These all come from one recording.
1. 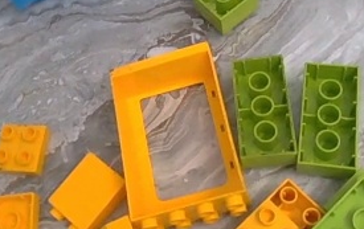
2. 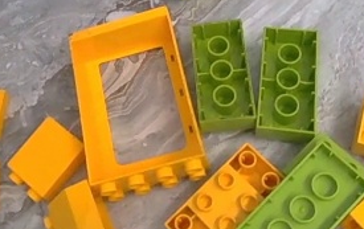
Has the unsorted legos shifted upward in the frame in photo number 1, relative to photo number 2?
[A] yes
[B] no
B
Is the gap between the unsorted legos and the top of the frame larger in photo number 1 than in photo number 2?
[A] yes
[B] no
A
